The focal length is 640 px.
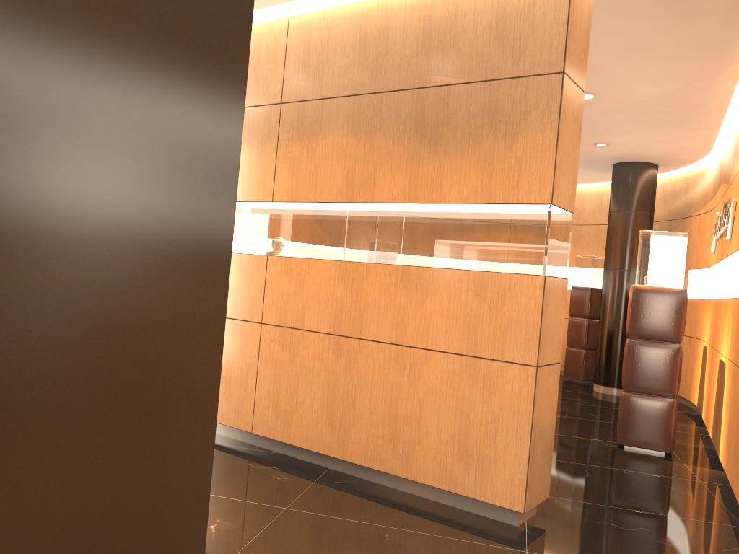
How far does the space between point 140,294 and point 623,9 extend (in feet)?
14.8

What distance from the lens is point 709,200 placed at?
8327 mm

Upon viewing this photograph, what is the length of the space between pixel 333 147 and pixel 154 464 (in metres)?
3.95

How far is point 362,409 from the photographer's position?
14.0 feet

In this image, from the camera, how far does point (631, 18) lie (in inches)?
175

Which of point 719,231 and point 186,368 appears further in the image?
point 719,231

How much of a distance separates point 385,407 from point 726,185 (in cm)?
492

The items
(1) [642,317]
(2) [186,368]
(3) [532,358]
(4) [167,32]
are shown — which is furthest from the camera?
(1) [642,317]

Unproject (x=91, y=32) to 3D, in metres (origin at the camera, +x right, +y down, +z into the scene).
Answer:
(-0.27, -0.24, 0.63)

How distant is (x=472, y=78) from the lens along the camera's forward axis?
392 centimetres

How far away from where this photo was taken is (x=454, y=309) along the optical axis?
391 centimetres

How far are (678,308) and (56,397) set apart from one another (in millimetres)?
5881

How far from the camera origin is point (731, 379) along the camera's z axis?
502 centimetres

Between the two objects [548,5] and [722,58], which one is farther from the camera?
[722,58]

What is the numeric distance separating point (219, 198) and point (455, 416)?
130 inches

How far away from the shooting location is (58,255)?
2.04 feet

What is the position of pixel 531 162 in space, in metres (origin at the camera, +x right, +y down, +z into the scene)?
(0.93, -0.66, 3.68)

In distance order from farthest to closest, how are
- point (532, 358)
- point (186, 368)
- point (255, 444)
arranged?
point (255, 444), point (532, 358), point (186, 368)

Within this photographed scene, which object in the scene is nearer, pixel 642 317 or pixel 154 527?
pixel 154 527

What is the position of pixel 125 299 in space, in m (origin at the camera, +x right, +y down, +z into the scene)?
(-0.26, 0.02, 0.69)

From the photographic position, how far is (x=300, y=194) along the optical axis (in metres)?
4.66

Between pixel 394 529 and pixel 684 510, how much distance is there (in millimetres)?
2097

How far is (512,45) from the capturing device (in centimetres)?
378
